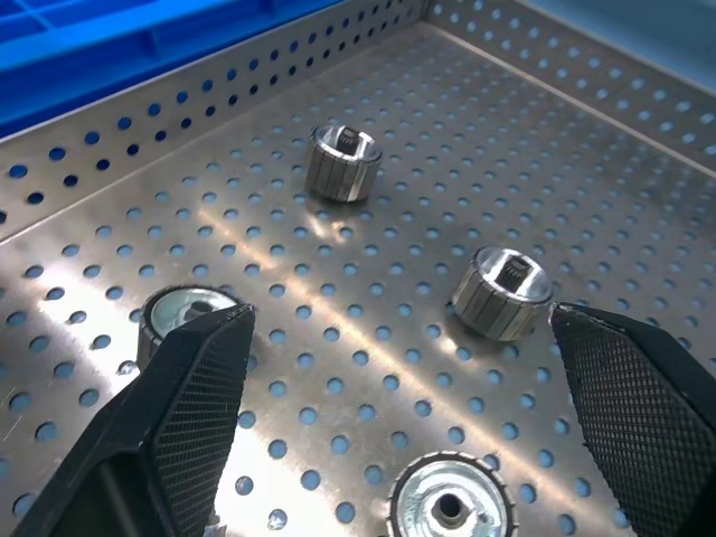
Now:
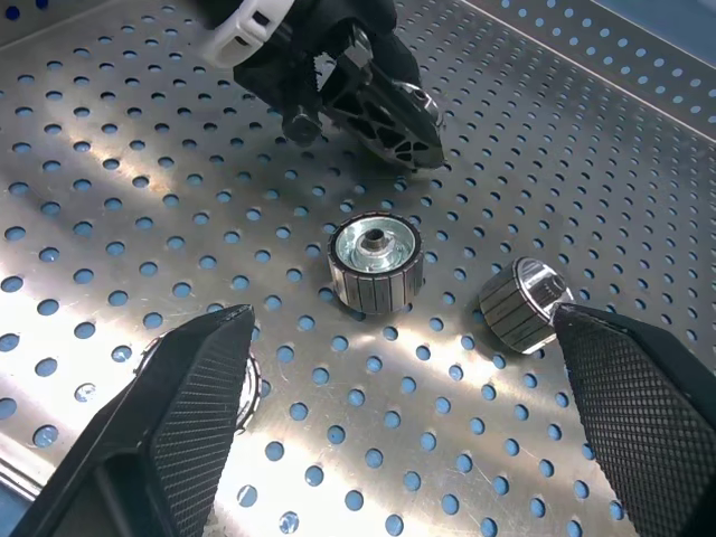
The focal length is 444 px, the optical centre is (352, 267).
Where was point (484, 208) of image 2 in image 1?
hidden
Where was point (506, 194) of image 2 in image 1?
hidden
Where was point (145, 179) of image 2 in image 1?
hidden
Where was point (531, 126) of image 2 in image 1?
[676, 276]
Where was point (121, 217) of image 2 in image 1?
hidden
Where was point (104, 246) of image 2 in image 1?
hidden
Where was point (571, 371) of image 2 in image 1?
on the gripper
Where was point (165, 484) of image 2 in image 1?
on the gripper
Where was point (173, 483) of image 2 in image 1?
on the gripper
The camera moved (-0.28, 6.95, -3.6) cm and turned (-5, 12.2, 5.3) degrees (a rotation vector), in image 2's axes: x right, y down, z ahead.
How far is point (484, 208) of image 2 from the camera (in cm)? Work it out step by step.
Same point in image 1: hidden, so can't triangulate
Estimated depth ≈ 25.8 cm
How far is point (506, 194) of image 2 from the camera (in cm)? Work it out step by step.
Same point in image 1: hidden, so can't triangulate
Estimated depth ≈ 27.1 cm
